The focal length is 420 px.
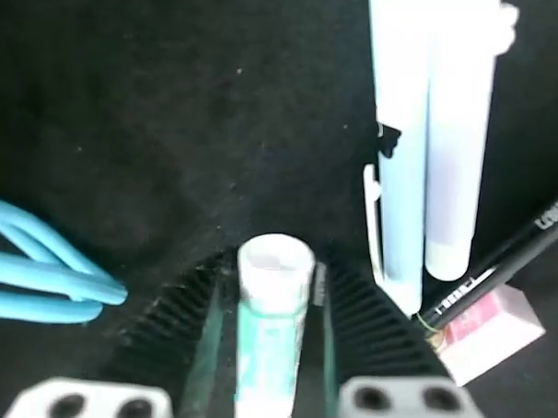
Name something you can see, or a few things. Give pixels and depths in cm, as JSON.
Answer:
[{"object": "green-and-white tube", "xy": [273, 303], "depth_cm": 11.7}, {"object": "black pencil", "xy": [505, 251], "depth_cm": 11.3}, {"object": "pink eraser", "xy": [492, 325], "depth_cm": 12.1}]

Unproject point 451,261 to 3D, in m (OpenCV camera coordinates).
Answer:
(0.047, 0.014, 0.114)

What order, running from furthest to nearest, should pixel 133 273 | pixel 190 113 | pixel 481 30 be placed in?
1. pixel 133 273
2. pixel 190 113
3. pixel 481 30

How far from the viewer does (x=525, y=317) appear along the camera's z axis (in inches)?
4.72

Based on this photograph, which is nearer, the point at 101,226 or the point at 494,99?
the point at 494,99

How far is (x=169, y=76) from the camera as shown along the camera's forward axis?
0.10 m

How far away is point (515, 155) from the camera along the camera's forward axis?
0.10m

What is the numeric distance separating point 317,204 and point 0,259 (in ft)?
0.26

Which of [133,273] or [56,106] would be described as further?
[133,273]

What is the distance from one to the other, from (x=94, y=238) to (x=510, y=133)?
0.400 ft

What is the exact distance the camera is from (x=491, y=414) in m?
0.17

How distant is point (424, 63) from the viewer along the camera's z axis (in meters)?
0.09

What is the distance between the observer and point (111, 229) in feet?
0.43

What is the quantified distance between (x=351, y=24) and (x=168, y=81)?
0.147 ft

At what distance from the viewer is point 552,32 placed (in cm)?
8.8

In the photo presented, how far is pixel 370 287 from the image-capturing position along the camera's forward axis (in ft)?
0.37

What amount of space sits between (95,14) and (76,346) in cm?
13.0

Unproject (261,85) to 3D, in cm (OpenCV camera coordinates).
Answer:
(-0.4, -3.0, 10.0)
